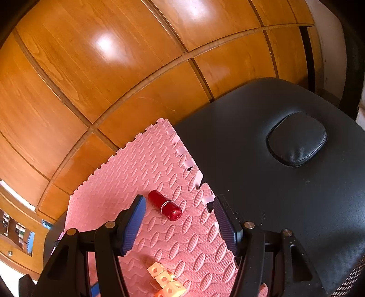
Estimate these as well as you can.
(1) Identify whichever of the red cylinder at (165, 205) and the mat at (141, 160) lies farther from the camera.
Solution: the mat
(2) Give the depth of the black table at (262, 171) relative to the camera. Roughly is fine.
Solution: approx. 21 centimetres
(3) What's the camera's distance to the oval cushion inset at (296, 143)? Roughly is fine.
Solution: approx. 19 centimetres
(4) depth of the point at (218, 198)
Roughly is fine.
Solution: approx. 11 centimetres
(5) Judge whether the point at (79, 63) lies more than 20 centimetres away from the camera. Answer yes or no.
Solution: yes
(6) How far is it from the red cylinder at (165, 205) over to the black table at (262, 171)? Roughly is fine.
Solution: approx. 17 centimetres
